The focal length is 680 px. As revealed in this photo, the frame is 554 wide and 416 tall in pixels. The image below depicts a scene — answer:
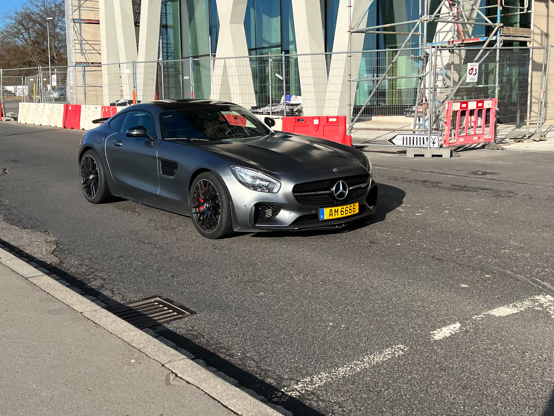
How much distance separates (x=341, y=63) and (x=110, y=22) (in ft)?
58.7

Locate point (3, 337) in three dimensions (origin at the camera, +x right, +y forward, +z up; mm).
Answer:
(-1689, 4250, -794)

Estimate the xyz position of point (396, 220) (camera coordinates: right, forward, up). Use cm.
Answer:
(133, 767, -14)

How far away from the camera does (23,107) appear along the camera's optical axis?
27.7 metres

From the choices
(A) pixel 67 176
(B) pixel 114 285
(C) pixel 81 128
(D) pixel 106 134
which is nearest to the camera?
(B) pixel 114 285

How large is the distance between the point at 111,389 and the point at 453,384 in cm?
177

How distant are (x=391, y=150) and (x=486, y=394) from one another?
1191 cm

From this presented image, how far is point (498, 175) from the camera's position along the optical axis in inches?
438

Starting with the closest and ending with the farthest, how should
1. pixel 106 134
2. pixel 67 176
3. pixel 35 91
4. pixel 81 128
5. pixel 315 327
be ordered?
pixel 315 327
pixel 106 134
pixel 67 176
pixel 81 128
pixel 35 91

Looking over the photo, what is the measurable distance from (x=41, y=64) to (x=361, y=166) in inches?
2635

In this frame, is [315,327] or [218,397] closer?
[218,397]

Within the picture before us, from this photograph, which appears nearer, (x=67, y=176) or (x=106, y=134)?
(x=106, y=134)

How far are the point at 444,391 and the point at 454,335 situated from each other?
770 millimetres

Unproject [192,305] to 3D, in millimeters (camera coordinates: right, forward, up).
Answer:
(-613, 4998, -700)

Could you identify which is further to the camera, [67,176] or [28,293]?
[67,176]

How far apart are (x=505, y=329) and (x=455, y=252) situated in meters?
1.95

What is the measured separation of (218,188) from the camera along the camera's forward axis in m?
6.68

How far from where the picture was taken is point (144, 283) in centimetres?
556

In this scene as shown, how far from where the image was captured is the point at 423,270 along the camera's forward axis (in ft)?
18.8

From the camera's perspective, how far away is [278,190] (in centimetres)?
642

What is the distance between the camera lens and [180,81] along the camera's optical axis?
26.1 meters

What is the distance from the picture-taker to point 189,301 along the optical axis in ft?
16.7

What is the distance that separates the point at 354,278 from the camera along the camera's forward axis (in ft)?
18.2
